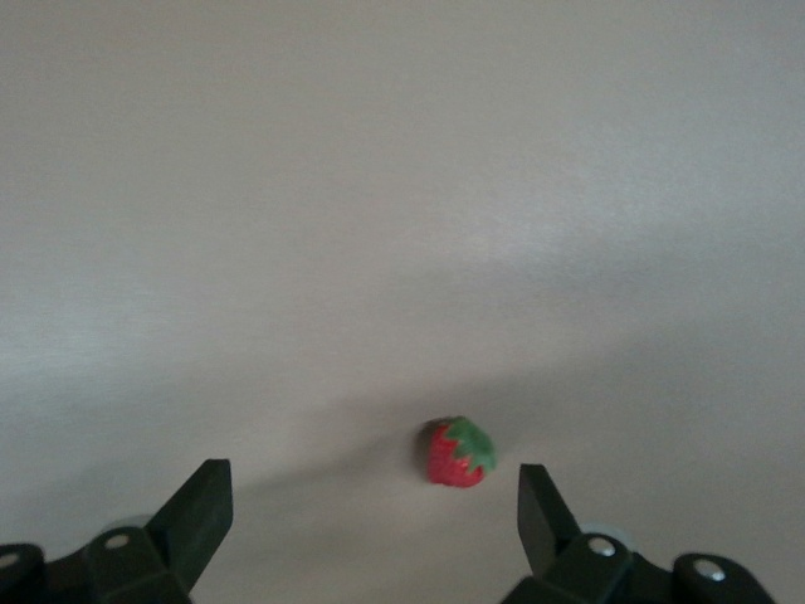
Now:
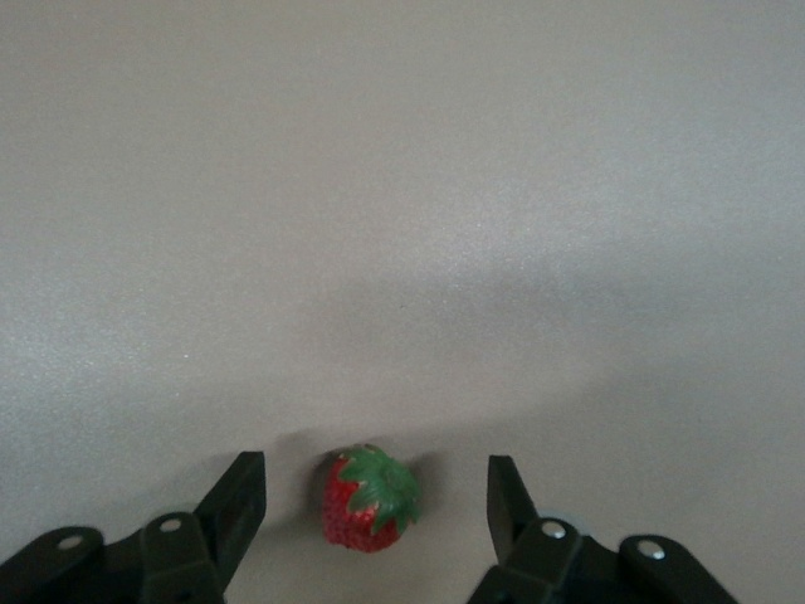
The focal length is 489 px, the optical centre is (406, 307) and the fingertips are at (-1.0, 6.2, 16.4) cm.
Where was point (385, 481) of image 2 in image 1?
[474, 441]
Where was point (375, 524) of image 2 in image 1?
[469, 469]
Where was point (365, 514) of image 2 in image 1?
[463, 461]
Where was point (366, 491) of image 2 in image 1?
[463, 447]
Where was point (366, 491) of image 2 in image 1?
[463, 447]
